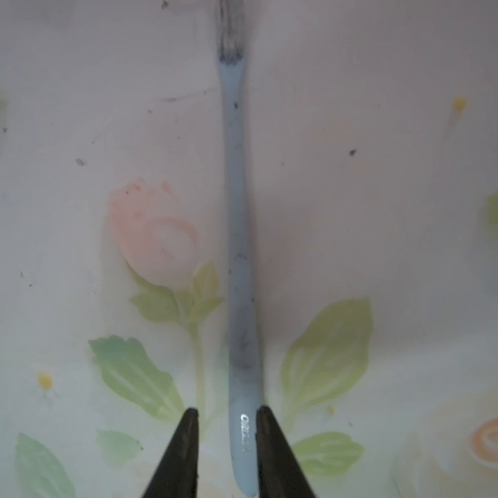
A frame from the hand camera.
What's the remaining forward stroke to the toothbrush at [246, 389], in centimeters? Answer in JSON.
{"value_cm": 2.5}
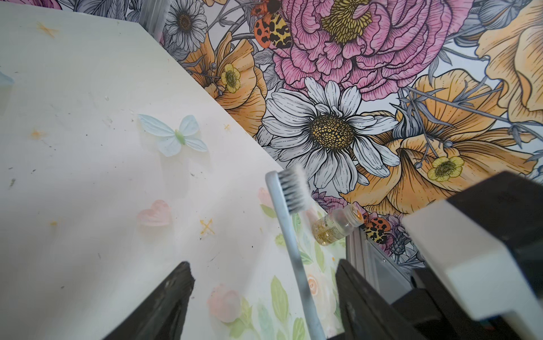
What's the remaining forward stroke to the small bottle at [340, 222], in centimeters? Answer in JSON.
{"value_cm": 22.2}
